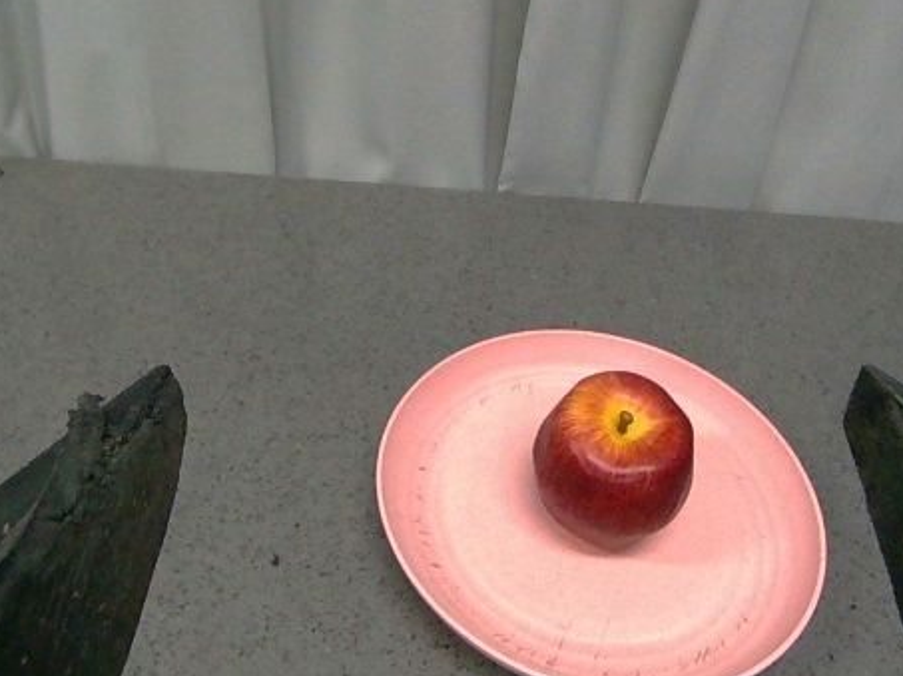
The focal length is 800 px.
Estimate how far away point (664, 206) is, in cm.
71.1
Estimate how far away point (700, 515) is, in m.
0.422
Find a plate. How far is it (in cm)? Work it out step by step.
Location: (680, 615)
Endpoints: (381, 443), (819, 589)
Span in the image = √((819 − 381)² + (589 − 443)²) = 462 px
Real span ≈ 22.3 cm
Distance = focal length × real span ÷ span in the image = 800 × 22.3 ÷ 462 = 38.6 cm
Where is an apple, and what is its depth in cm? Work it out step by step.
Location: (614, 449)
Endpoints: (556, 520), (674, 402)
Span in the image = √((674 − 556)² + (520 − 402)²) = 167 px
Real span ≈ 8.1 cm
Distance = focal length × real span ÷ span in the image = 800 × 8.1 ÷ 167 = 38.8 cm
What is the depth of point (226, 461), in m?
0.444
